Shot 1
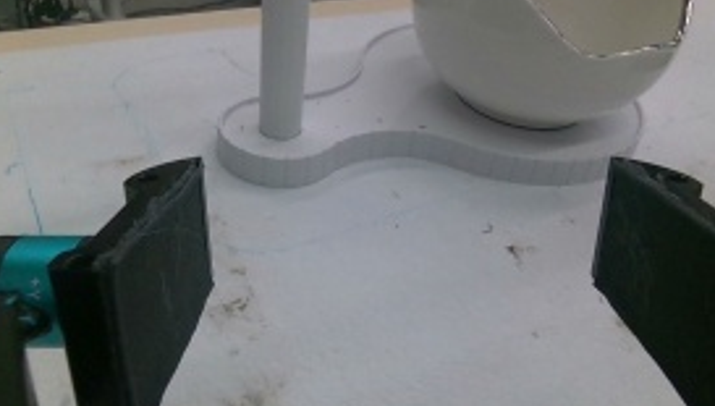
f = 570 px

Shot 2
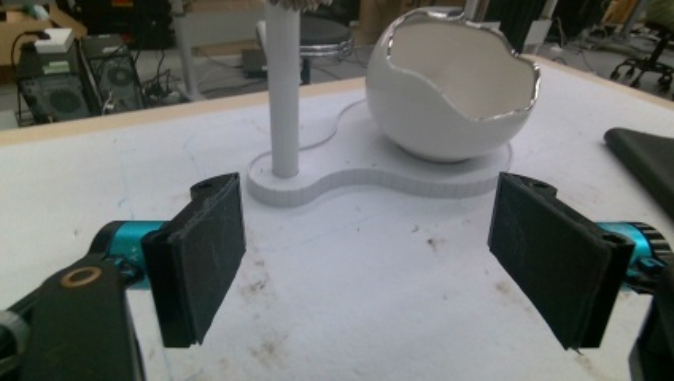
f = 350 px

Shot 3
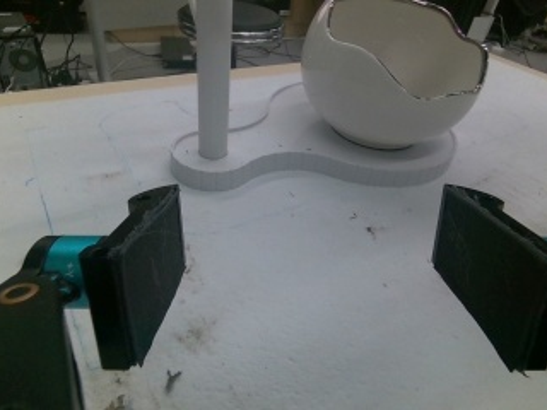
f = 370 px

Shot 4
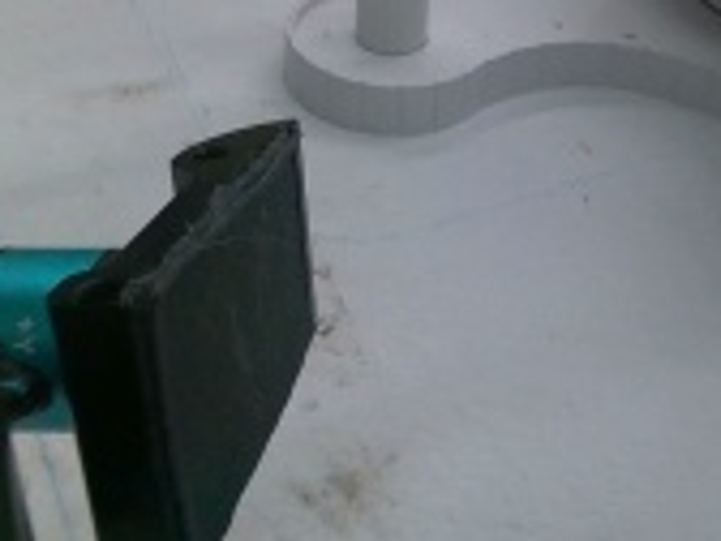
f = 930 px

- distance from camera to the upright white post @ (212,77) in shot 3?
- The upright white post @ (212,77) in shot 3 is at a depth of 22.5 cm.
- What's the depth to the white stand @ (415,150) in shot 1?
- Seen from the camera, the white stand @ (415,150) in shot 1 lies at a depth of 28.9 cm.
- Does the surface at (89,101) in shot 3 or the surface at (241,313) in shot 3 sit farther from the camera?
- Between the surface at (89,101) in shot 3 and the surface at (241,313) in shot 3, the greater distance from the camera belongs to the surface at (89,101) in shot 3.
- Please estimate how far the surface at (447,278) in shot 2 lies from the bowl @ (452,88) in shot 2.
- Measured in 3D, the distance from the surface at (447,278) in shot 2 to the bowl @ (452,88) in shot 2 is 19.6 cm.
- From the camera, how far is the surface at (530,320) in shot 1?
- Seen from the camera, the surface at (530,320) in shot 1 lies at a depth of 21.7 cm.
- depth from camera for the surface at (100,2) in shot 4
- The depth at the surface at (100,2) in shot 4 is 29.9 cm.
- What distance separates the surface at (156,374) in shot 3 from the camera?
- The camera is separated from the surface at (156,374) in shot 3 by 15.4 cm.
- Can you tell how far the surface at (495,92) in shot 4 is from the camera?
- Looking through the camera, the surface at (495,92) in shot 4 is about 26.4 cm away.
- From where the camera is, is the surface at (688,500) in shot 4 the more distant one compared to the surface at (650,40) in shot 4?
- No
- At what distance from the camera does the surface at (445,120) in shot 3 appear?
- The surface at (445,120) in shot 3 appears at a camera distance of 25.7 cm.
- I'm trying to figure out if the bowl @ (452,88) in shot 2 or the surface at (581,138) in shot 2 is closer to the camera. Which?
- When the bowl @ (452,88) in shot 2 and the surface at (581,138) in shot 2 are compared by distance to the camera, the closer is the bowl @ (452,88) in shot 2.
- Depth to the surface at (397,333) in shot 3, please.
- The depth at the surface at (397,333) in shot 3 is 18.2 cm.
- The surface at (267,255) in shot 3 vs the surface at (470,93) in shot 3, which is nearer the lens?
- Between the surface at (267,255) in shot 3 and the surface at (470,93) in shot 3, the one more in the foreground is the surface at (267,255) in shot 3.
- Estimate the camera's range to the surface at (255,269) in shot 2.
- In camera coordinates, the surface at (255,269) in shot 2 has a depth of 21.1 cm.
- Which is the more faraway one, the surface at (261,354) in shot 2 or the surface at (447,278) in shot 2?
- Looking at the surface at (261,354) in shot 2 and the surface at (447,278) in shot 2, the one further back is the surface at (447,278) in shot 2.
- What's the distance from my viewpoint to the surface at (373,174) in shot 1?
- The surface at (373,174) in shot 1 lies at roughly 27.7 cm from the camera.
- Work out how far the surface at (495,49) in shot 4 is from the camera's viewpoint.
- The photo places the surface at (495,49) in shot 4 at a depth of 26.2 cm.
